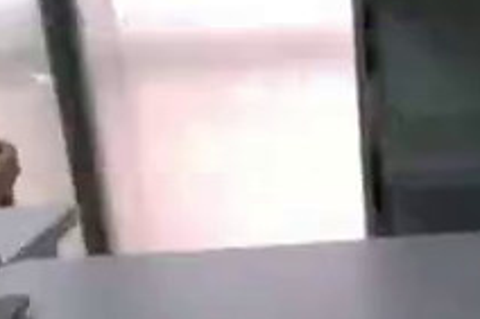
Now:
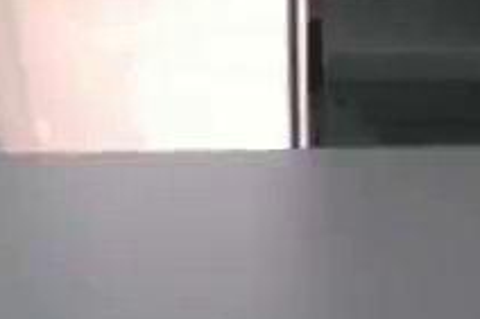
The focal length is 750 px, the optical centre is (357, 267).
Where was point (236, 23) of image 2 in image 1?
[319, 148]
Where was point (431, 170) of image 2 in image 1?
[445, 249]
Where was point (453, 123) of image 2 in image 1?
out of view
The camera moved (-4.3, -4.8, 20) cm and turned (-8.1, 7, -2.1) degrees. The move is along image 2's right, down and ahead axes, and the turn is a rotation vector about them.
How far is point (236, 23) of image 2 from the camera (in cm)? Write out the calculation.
Match in image 1: (319, 148)
Lens distortion: small
Without the rotation = (319, 148) rotated by (8.1, -7, 2.1) degrees = (230, 30)
Shift in y = 30 − 23 = 7 px, too small to triangulate
Depth ≈ 148.7 cm
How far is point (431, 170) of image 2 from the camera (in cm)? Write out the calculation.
Match in image 1: (445, 249)
Lens distortion: small
Without the rotation = (445, 249) rotated by (8.1, -7, 2.1) degrees = (356, 144)
Shift in x = 356 − 431 = -75 px
Pixels from centre = 356 − 357 = -1 px
Depth = (focal length × move right − pixels from centre × move ahead) / shift = (750 × (-4.3) − (-1) × 20) / (-75) = (-3225 − (-20)) / (-75) = -3205 / (-75) = 42.7 cm
